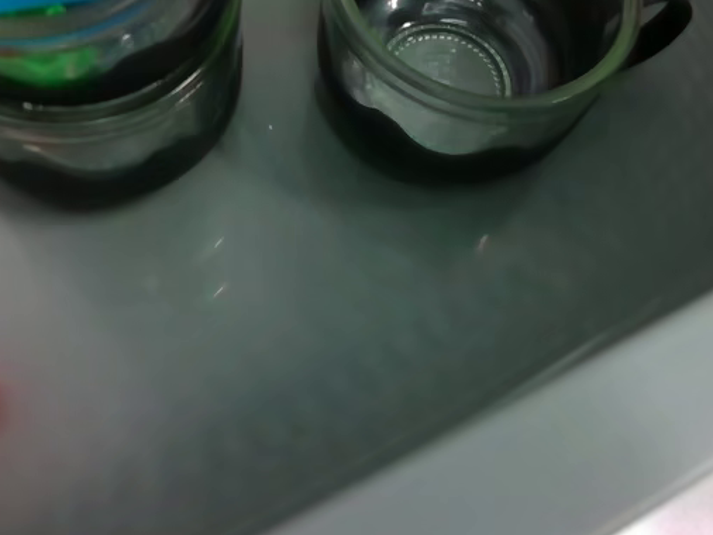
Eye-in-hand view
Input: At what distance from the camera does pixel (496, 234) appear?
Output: That's 239 millimeters.
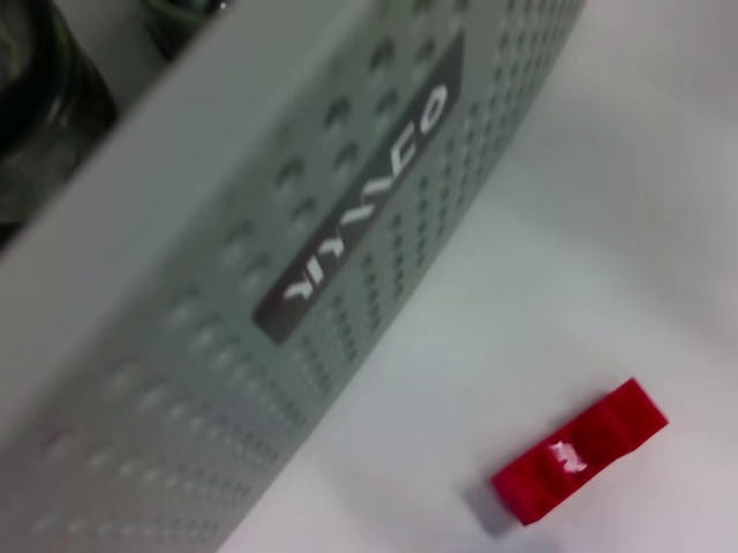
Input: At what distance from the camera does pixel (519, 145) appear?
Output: That's 233 millimeters.
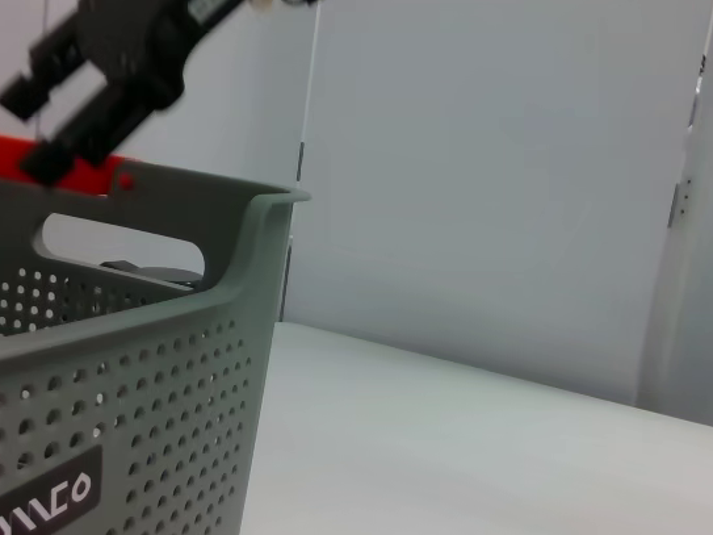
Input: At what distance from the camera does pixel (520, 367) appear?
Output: That's 843 millimeters.
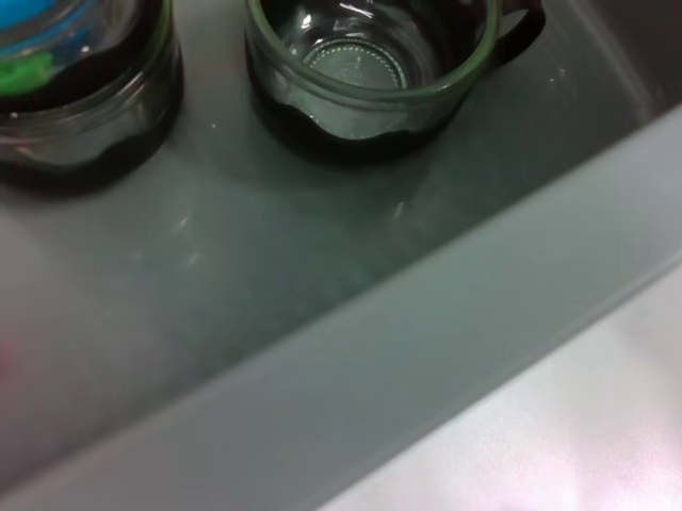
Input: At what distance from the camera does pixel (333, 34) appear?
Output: That's 236 millimeters.
